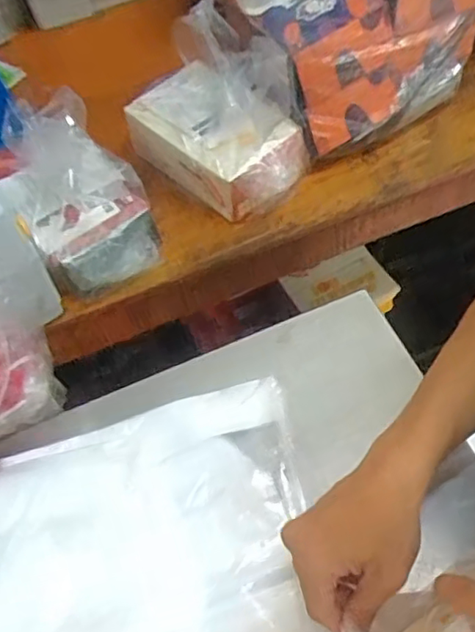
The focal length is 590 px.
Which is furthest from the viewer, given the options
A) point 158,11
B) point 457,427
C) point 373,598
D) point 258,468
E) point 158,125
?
point 158,11

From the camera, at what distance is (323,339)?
22.17 inches

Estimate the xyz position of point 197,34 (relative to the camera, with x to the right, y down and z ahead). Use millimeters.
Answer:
(-32, -258, 625)

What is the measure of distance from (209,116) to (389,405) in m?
0.386

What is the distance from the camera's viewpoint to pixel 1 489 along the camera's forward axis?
1.583ft

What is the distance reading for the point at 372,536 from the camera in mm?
335

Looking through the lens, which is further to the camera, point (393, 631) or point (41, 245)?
point (41, 245)

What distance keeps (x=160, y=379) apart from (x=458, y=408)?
0.290m

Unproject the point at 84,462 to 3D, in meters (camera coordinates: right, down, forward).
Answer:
(-0.127, 0.126, 0.500)

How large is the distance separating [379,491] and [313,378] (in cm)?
19.1

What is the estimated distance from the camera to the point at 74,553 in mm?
449

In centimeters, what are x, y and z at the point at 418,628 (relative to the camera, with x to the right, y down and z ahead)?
(11.8, 20.6, 34.6)

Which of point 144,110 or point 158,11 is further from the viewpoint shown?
point 158,11

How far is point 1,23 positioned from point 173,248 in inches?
19.55

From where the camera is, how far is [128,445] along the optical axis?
1.668 ft

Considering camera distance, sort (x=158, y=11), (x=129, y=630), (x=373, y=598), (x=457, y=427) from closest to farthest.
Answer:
(x=373, y=598), (x=457, y=427), (x=129, y=630), (x=158, y=11)

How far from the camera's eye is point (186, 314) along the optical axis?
0.694 metres

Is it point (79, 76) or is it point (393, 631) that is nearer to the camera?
point (393, 631)

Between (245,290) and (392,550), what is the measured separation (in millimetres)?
411

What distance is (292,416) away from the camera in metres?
0.509

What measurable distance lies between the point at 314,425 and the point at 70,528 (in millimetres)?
217

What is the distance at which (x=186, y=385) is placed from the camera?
0.547 meters

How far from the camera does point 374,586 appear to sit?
0.331m
